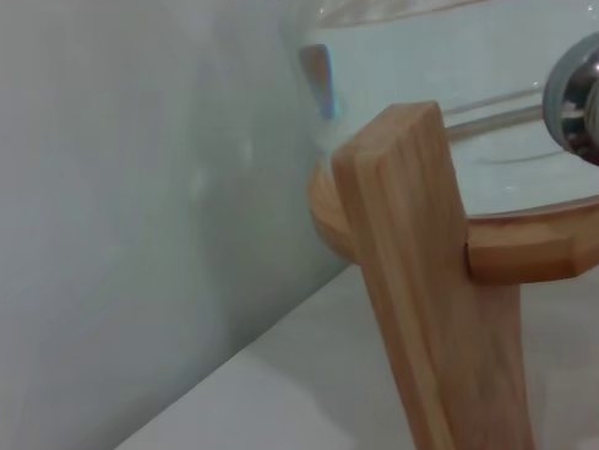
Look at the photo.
Prompt: Next: pixel (90, 119) or pixel (534, 162), which is closer to the camera?
Response: pixel (534, 162)

Prompt: closer to camera: pixel (123, 256) or pixel (595, 5)?
Response: pixel (595, 5)

Prompt: Pick the farther one: pixel (179, 397) or pixel (562, 124).
Response: pixel (179, 397)

Prompt: how far pixel (595, 5) from pixel (123, 256)
I need it in mm. Roughly is fine. Leave out the unit.
Response: 229

Prompt: How far away does pixel (550, 42) sit from the point where this was shot? I need it in mm. Roughly is fine. Leave out the unit.
Response: 178

Prompt: Kindly provide the distance between pixel (550, 42) and pixel (90, 119). I need it in mm. Roughly is fine. Leave out the unit.
Response: 199

